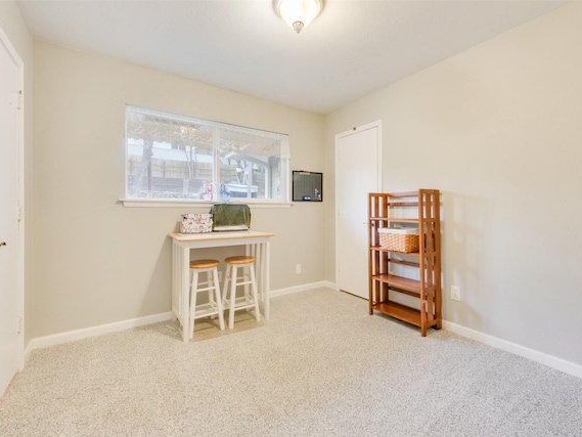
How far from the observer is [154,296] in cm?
261

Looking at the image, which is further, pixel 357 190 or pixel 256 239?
pixel 357 190

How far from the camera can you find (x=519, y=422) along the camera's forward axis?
1378 mm

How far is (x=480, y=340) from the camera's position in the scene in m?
2.23

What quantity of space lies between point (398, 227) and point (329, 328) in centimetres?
124

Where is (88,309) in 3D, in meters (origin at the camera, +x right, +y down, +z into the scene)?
(-1.74, 0.78, 2.30)

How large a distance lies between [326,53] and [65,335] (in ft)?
10.6

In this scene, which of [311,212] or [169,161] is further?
[311,212]

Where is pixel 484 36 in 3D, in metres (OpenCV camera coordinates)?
(1.52, -1.43, 2.11)

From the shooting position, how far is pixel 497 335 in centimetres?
214

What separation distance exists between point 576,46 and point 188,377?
3.32 meters

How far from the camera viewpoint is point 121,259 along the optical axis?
244 cm

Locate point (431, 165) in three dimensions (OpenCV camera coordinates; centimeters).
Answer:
(134, -51, 257)

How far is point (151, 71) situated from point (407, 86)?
2.54 meters

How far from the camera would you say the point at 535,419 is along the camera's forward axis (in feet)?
4.59

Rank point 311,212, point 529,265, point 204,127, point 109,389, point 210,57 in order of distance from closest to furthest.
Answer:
point 109,389, point 529,265, point 210,57, point 204,127, point 311,212

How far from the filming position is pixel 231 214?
2.82m

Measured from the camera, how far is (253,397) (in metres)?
1.56

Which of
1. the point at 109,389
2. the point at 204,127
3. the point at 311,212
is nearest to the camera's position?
the point at 109,389

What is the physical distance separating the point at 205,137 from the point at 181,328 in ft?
6.40

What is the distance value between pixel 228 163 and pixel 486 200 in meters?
2.53

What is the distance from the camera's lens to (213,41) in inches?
84.3

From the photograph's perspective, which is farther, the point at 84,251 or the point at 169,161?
the point at 169,161
